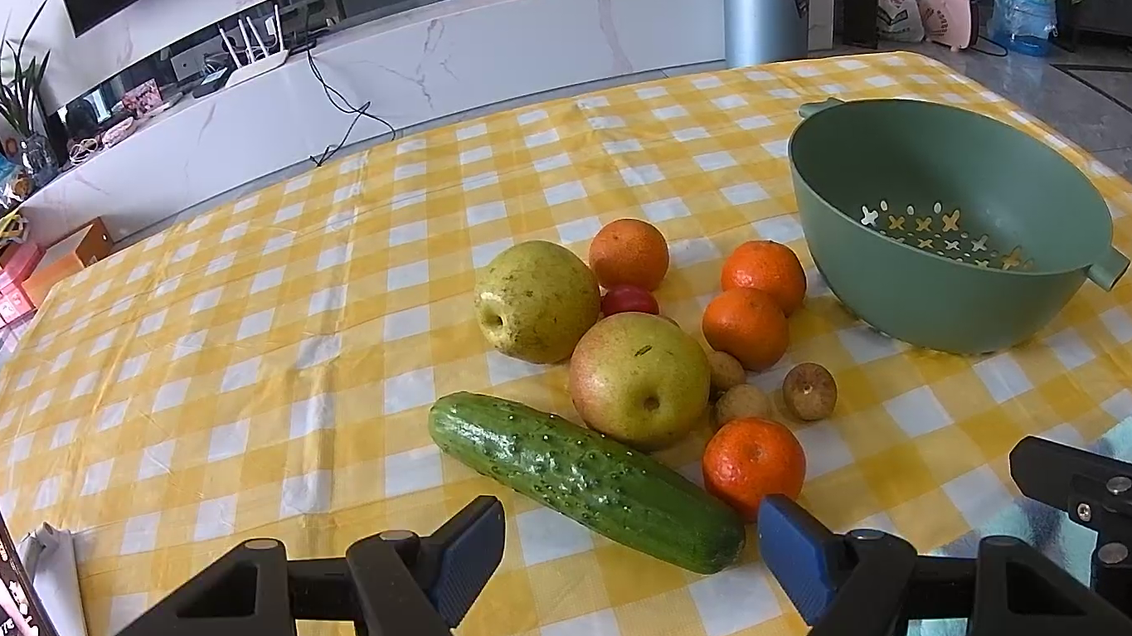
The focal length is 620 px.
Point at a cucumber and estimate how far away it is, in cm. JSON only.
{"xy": [620, 492], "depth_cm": 23.9}
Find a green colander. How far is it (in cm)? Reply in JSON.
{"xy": [948, 226], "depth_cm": 39.7}
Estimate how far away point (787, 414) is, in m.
0.301
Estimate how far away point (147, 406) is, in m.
0.347
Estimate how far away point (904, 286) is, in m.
0.273
